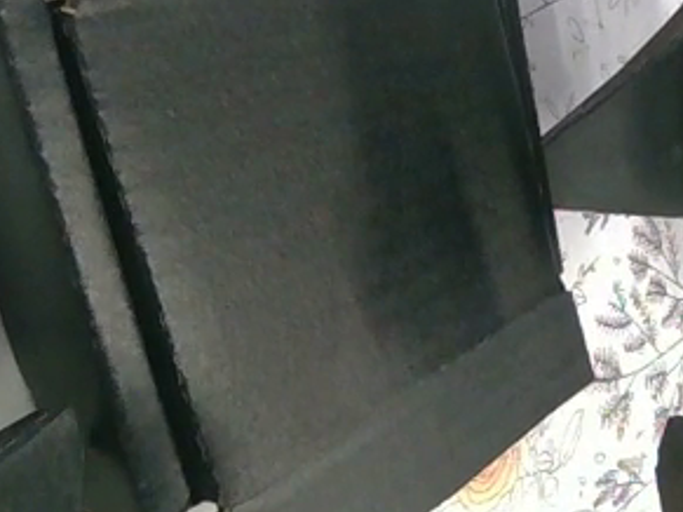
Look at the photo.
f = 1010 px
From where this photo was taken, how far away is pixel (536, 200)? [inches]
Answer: 9.2
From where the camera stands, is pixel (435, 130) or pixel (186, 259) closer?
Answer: pixel (186, 259)
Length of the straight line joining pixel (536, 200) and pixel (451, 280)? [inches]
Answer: 1.6
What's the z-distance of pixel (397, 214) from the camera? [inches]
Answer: 7.5
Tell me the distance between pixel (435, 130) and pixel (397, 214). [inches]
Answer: 0.9
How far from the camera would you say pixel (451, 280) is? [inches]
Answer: 8.0
